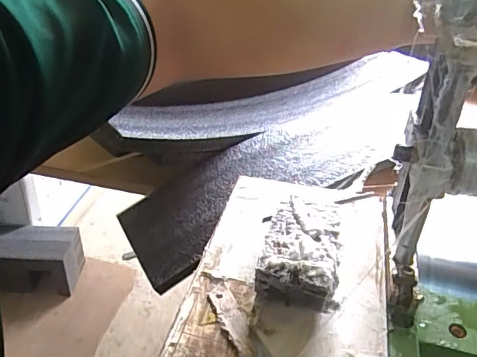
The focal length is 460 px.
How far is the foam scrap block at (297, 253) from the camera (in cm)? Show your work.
Edges: (297, 197), (298, 304)
True size: about 8.6 cm
Apparent size = sqrt((298 - 297)^2 + (304 - 197)^2) = 107 px
Distance from the camera = focal length * true size / apparent size = 460 * 8.6 / 107 = 37.0 cm
